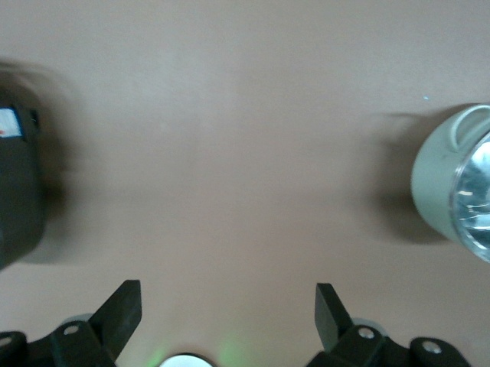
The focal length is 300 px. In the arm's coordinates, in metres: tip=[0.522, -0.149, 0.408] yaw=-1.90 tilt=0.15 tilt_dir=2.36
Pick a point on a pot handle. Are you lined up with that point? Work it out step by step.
Pot handle: pixel (458, 133)
Spot straight below the gripper: (255, 171)
Error right in the picture ≈ 0.301 m
Error up in the picture ≈ 0.073 m
Picture right, in the arm's axes = (cos(yaw), sin(yaw)) = (cos(-1.90), sin(-1.90)) = (-0.323, -0.946)
Picture up, in the arm's axes = (-sin(yaw), cos(yaw)) = (0.946, -0.323)
Move = error right × picture right + error up × picture up = 0.301 × (-0.323, -0.946) + 0.073 × (0.946, -0.323) = (-0.028, -0.308) m
Goal = tip + move = (0.522, -0.149) + (-0.028, -0.308) = (0.494, -0.457) m
Length of the move = √((-0.028)² + (-0.308)²) = 0.309 m
Lined up (within 0.02 m)? 0.309 ≥ 0.02, so no
